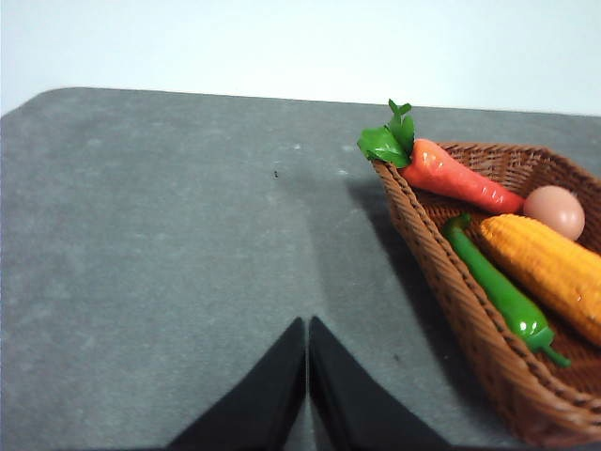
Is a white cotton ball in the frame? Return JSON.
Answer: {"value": false}
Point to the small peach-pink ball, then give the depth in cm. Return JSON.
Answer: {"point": [556, 209], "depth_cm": 36}
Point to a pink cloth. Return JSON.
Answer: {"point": null}
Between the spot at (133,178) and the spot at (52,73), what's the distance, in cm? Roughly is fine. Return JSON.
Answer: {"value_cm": 37}
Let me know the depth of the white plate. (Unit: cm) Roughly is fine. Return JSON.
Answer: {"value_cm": null}
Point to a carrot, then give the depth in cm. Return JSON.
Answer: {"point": [460, 177], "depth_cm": 38}
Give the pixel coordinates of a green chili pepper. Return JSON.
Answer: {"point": [499, 287]}
